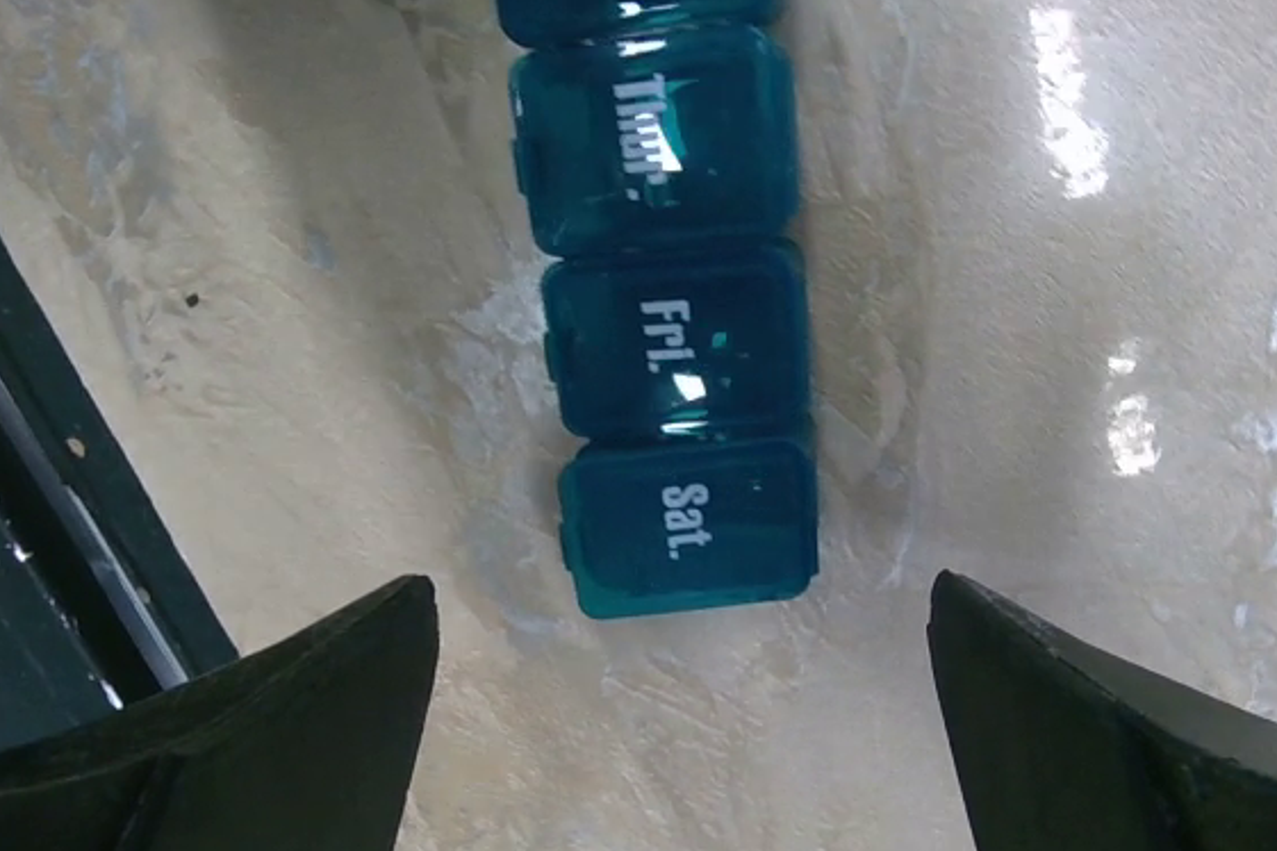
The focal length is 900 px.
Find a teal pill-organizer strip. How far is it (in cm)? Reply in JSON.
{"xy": [684, 346], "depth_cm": 13.6}
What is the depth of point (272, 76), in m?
0.158
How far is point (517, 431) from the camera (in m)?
0.175
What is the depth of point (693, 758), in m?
0.196
